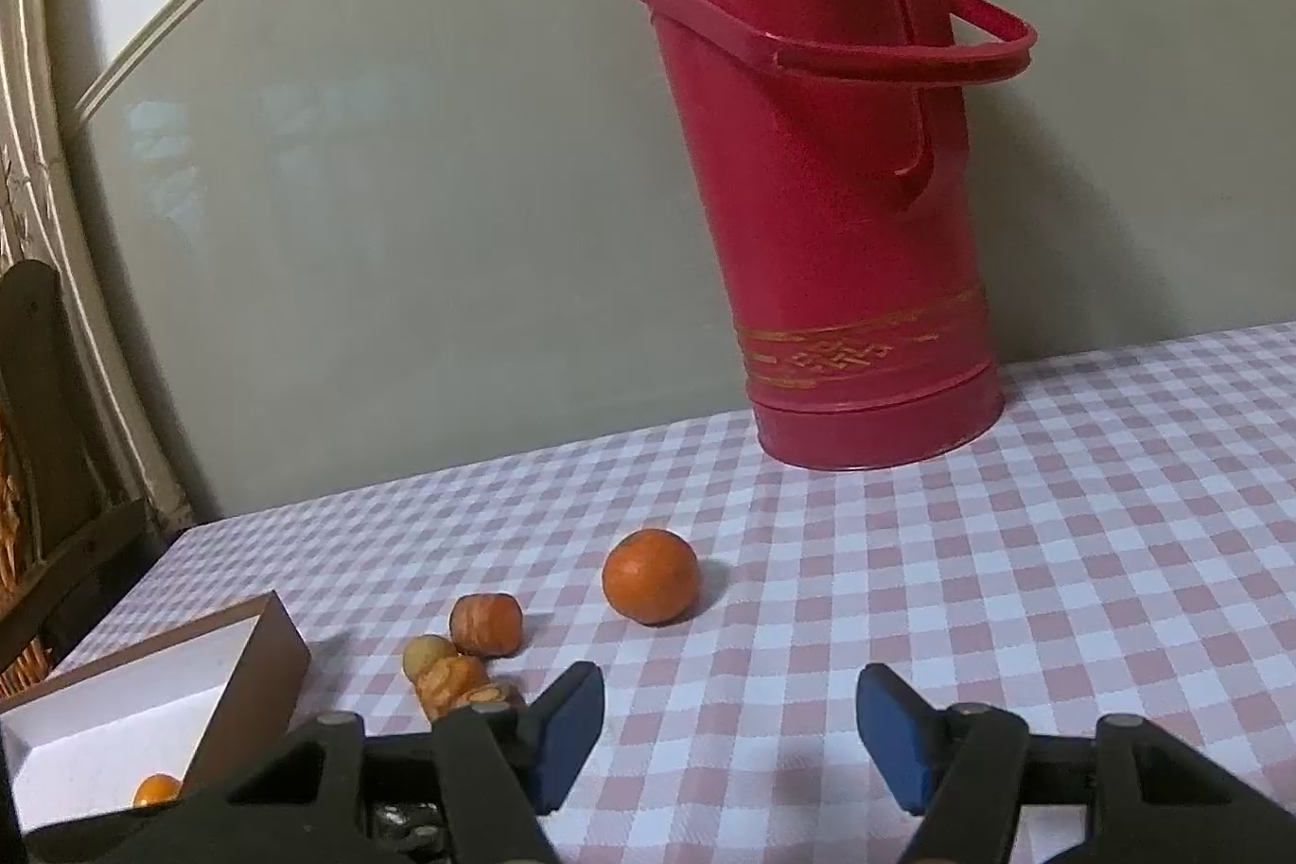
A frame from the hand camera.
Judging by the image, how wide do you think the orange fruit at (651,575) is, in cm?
approx. 4.1 cm
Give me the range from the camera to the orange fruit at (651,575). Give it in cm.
approx. 28.5 cm
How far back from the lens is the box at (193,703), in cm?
approx. 31.6 cm
